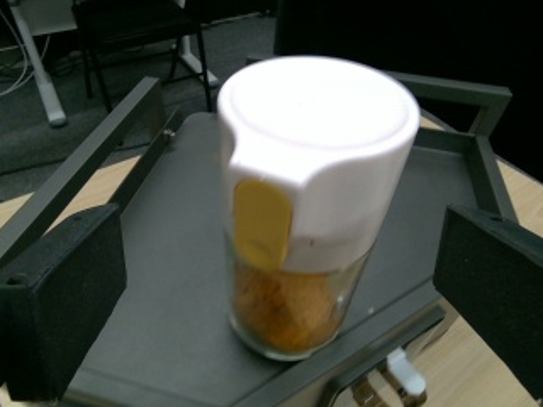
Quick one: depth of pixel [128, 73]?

~7.3 ft

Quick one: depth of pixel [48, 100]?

~6.2 ft

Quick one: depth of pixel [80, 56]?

~7.5 ft

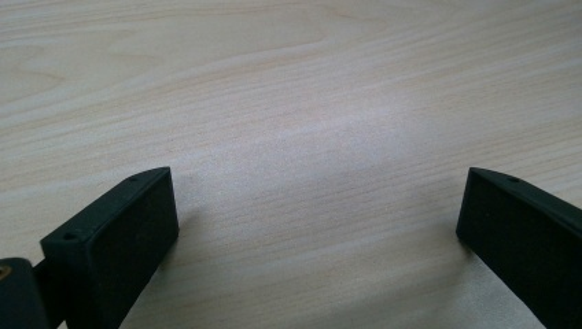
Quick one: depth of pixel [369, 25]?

~0.4 ft

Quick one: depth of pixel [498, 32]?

~0.4 ft

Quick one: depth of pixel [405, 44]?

~0.4 ft

